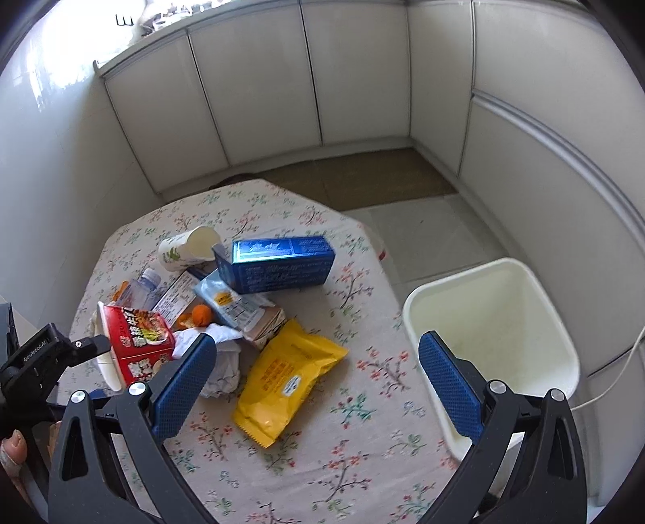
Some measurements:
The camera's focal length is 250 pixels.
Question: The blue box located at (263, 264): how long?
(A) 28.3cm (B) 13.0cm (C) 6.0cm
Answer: (B) 13.0cm

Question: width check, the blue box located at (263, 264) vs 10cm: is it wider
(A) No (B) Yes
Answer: (A) No

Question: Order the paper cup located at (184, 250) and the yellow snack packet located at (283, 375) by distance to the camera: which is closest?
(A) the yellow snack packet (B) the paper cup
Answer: (A) the yellow snack packet

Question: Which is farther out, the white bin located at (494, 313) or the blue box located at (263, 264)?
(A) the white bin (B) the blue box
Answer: (A) the white bin

